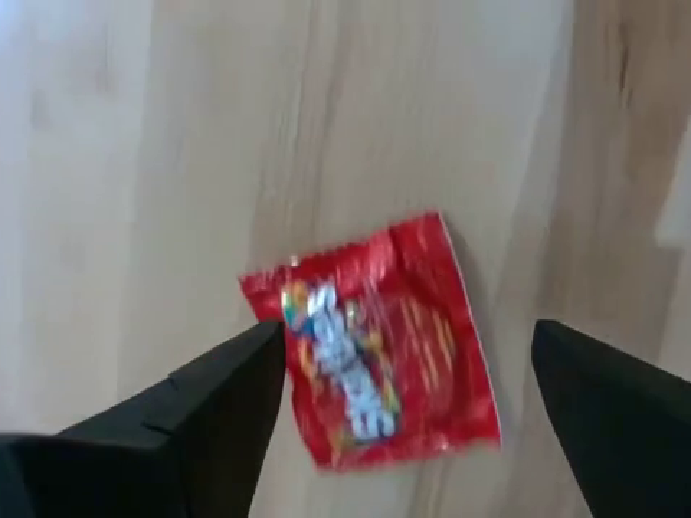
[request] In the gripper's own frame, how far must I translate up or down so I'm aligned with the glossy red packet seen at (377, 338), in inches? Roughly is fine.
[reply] Down 1 inch.
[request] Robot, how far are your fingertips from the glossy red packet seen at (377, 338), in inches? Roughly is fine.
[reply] 2 inches.
